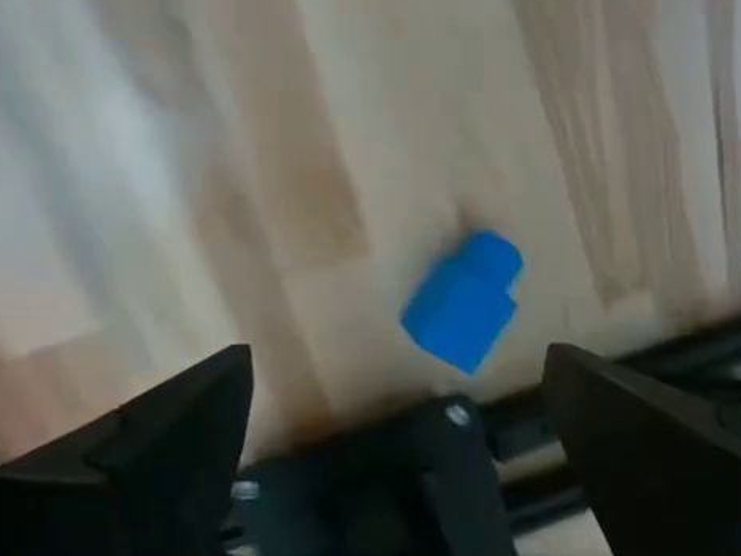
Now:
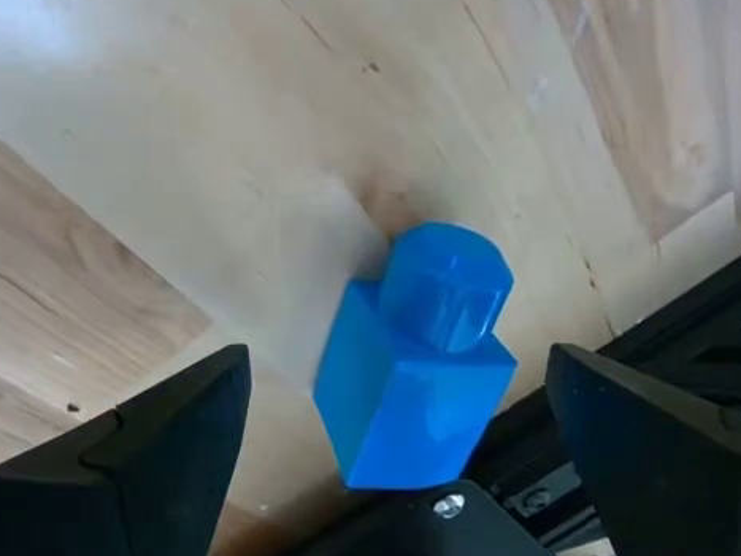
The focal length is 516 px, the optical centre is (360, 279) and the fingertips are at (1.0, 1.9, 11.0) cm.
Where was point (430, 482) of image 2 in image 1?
[459, 360]
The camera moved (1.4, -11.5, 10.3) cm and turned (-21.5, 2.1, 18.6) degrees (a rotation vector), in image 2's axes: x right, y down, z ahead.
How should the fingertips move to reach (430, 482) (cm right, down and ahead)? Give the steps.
Match in image 1: (459, 360)
Lens distortion: small
Corrected for the turn = (459, 360) rotated by (21.5, -2.1, -18.6) degrees = (431, 134)
Disparity in y = 134 - 482 = -348 px
Pixels from centre = 134 - 279 = -145 px
Depth = (focal length * move down - pixels from centre * move ahead) / disparity = (516 * (-11.5) - (-145) * 10.3) / (-348) = (-5934 - (-1493.5)) / (-348) = -4440.5 / (-348) = 12.8 cm
Right of the camera = (x - centre x) * depth / focal length = (430 - 360) * 12.8 / 516 = 1.7 cm
Down from the camera = (y - centre y) * depth / focal length = (482 - 279) * 12.8 / 516 = 5.0 cm
Offset = (right, down, depth) - fingertips = (1.7, 5.0, 12.8) - (1.0, 1.9, 11.0) = (0.7, 3.1, 1.8) cm
Would the fingertips close on that exact spot? no
